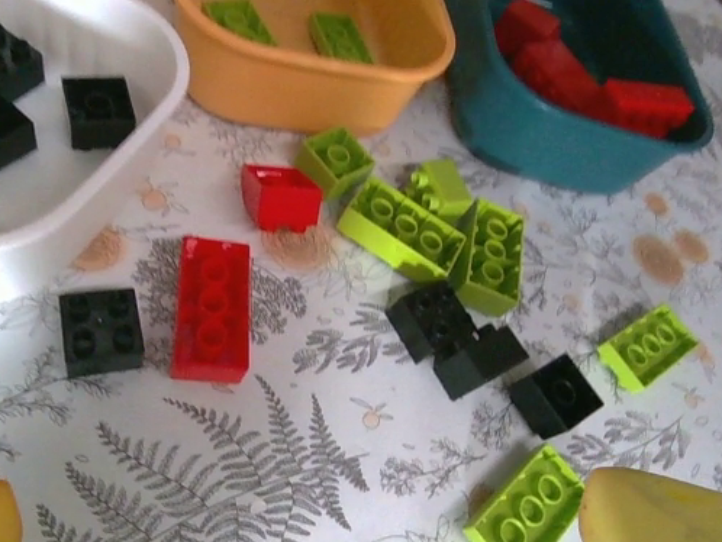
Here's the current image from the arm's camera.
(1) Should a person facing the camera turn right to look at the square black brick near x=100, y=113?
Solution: yes
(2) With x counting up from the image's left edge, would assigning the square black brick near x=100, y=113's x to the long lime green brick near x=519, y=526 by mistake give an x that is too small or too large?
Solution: too small
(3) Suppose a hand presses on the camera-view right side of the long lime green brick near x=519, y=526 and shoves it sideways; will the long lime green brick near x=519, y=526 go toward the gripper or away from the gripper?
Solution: toward the gripper
